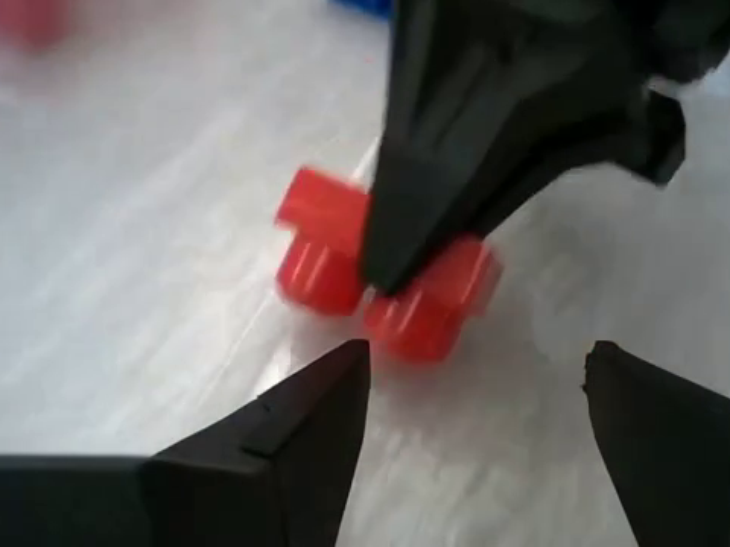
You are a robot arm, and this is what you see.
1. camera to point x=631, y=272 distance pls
approx. 7.4 in
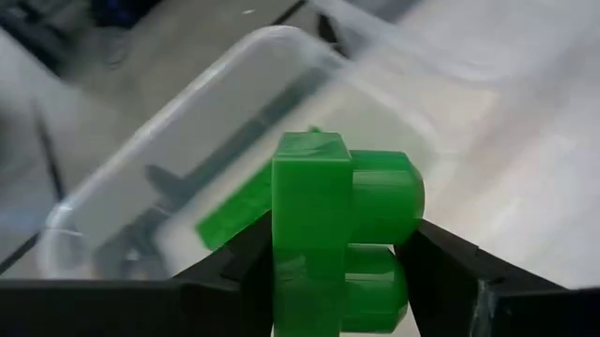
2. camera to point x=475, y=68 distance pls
approx. 13.1 in
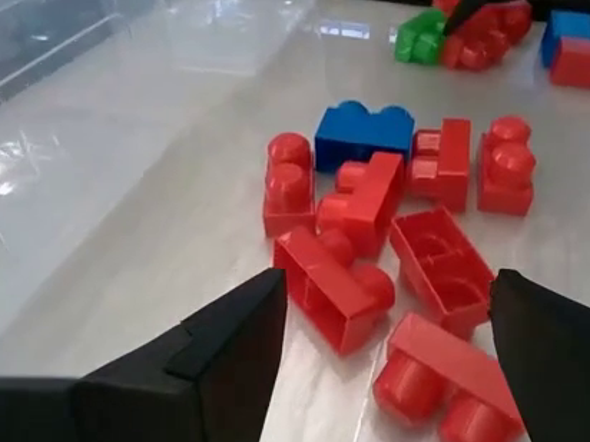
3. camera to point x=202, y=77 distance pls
approx. 17.2 in
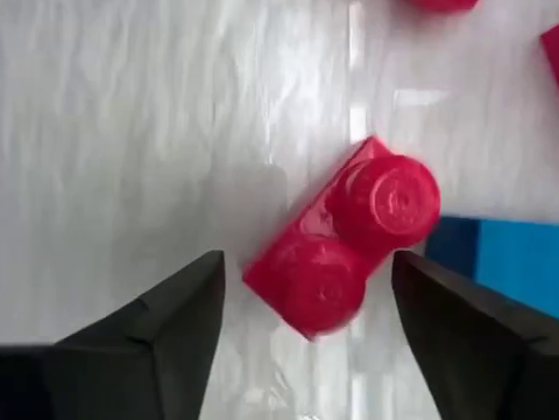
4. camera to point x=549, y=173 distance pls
approx. 6.0 in
